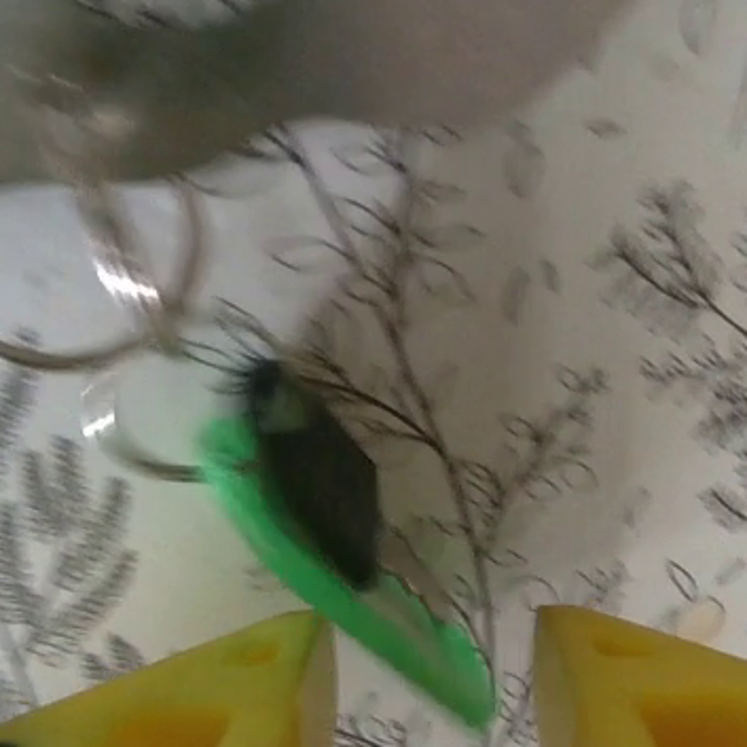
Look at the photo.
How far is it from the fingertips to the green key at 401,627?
0.2 inches
